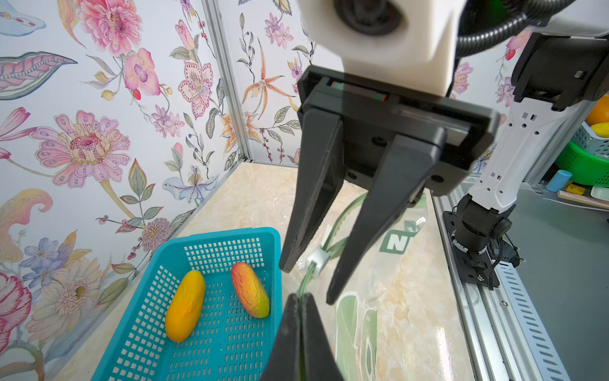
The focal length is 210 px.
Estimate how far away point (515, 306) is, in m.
0.42
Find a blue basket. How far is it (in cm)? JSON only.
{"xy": [225, 351], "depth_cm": 39.0}
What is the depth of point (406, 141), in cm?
9.9
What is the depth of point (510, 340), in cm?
37.7
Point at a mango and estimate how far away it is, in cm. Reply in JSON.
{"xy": [250, 291], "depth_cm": 42.0}
